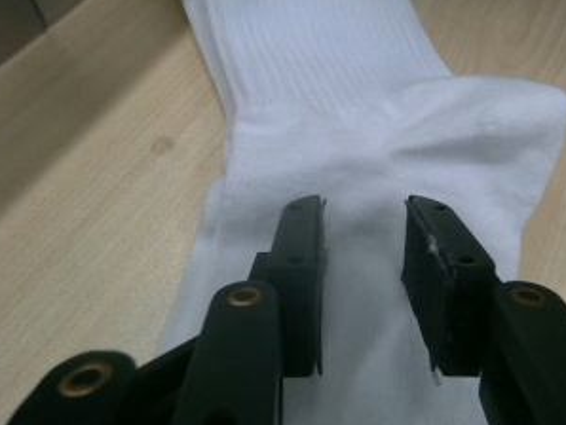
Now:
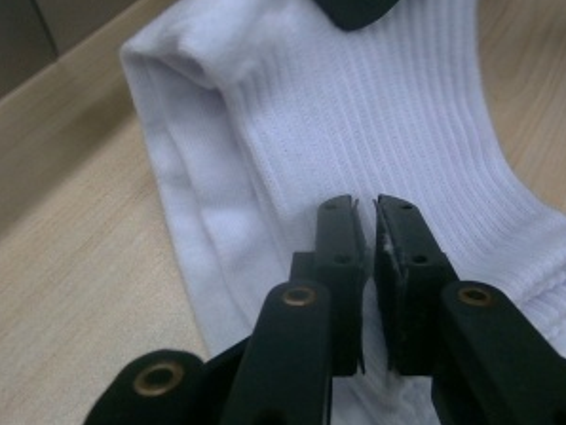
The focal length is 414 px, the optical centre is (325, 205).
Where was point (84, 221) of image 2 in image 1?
[81, 198]
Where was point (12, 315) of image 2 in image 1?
[14, 293]
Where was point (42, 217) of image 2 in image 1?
[39, 194]
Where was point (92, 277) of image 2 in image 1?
[91, 255]
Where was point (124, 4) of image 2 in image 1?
out of view
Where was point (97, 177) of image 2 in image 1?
[93, 153]
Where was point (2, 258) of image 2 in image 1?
[2, 237]
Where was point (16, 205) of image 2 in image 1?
[12, 183]
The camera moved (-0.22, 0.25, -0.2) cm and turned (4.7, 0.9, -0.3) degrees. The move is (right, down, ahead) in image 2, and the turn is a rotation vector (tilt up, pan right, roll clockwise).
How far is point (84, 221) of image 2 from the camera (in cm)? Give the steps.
Same point in image 1: (81, 198)
Lens distortion: small
With the camera's turn undone = (81, 198) rotated by (-4.7, -0.9, 0.3) degrees = (72, 231)
Shift in x = 72 - 84 = -12 px
Pixels from centre = 72 - 325 = -253 px
Depth = (focal length * move right - pixels from centre * move ahead) / shift = (414 * (-0.22) - (-253) * (-0.2)) / (-12) = (-91.08 - 50.6) / (-12) = -141.68 / (-12) = 11.8 cm
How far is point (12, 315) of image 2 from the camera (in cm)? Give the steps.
Same point in image 1: (14, 293)
Lens distortion: small
With the camera's turn undone = (14, 293) rotated by (-4.7, -0.9, 0.3) degrees = (-4, 329)
Shift in x = -4 - 12 = -16 px
Pixels from centre = -4 - 325 = -329 px
Depth = (focal length * move right - pixels from centre * move ahead) / shift = (414 * (-0.22) - (-329) * (-0.2)) / (-16) = (-91.08 - 65.8) / (-16) = -156.88 / (-16) = 9.8 cm
